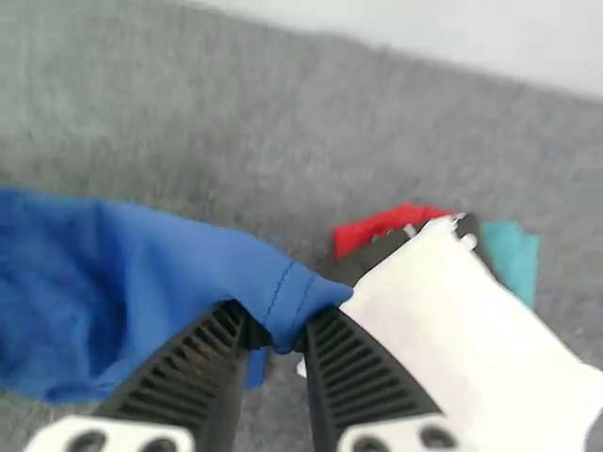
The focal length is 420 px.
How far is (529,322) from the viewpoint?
1.015 feet

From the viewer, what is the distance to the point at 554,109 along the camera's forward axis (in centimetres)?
49.8

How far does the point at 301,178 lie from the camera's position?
0.395 meters

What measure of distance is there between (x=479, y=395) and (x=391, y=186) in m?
0.202

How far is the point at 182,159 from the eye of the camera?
14.81 inches

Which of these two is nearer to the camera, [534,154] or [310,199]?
[310,199]

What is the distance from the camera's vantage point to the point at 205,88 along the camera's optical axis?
1.335ft

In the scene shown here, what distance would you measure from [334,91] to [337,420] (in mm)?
395

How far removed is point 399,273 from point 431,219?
63mm

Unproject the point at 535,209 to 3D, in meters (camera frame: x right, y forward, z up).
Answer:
(0.233, 0.442, 0.017)

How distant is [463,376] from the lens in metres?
0.286

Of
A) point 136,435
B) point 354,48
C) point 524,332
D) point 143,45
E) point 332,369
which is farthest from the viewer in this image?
point 354,48

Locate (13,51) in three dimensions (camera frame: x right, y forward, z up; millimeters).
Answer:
(-265, 377, 156)

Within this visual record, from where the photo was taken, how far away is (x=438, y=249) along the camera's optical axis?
322 millimetres

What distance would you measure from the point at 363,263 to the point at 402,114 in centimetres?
19.5

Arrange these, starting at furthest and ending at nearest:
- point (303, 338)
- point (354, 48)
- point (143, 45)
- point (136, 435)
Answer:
1. point (354, 48)
2. point (143, 45)
3. point (303, 338)
4. point (136, 435)

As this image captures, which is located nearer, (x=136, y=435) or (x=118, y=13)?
(x=136, y=435)

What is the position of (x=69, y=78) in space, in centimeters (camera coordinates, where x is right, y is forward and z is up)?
(-21.5, 38.0, 13.2)

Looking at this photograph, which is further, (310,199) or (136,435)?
(310,199)

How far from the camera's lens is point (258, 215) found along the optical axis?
1.228 ft

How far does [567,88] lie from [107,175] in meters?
0.517

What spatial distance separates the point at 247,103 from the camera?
0.411m

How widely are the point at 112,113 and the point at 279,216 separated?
0.567 ft
